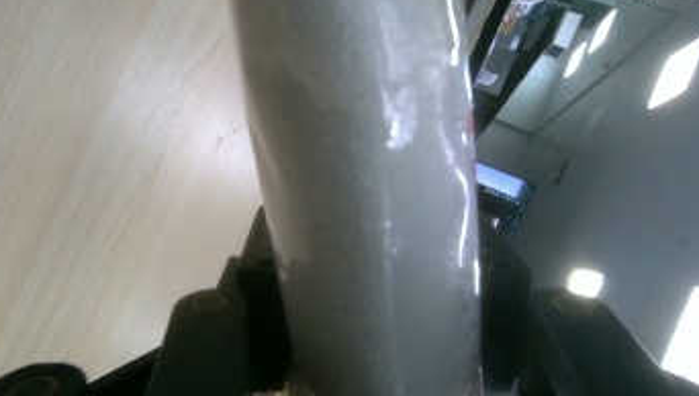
(1) Tell me how far into the scene pixel (x=532, y=47) sits, measured from the camera. (Unit: inches)
Solution: 113.9 in
(2) Tell me how far into the scene pixel (x=162, y=186) sits, measured from the camera. (Unit: inches)
Solution: 11.6 in
(3) Tell me how far into the scene pixel (x=354, y=170) sits, measured from the camera. (Unit: inches)
Solution: 2.5 in
(4) Tell me how far into the scene pixel (x=295, y=82) sits, measured from the camera. (Unit: inches)
Solution: 2.4 in
(5) Tell me how far into the scene the bag near (x=370, y=192) sits, measured from the camera. (Unit: inches)
Solution: 2.5 in
(6) Tell me how far into the scene pixel (x=389, y=270) sits, measured from the camera. (Unit: inches)
Solution: 2.6 in
(7) Can you estimate how far pixel (x=532, y=47) is from the bag near (x=370, y=192)? (Unit: inches)
Solution: 126.0 in
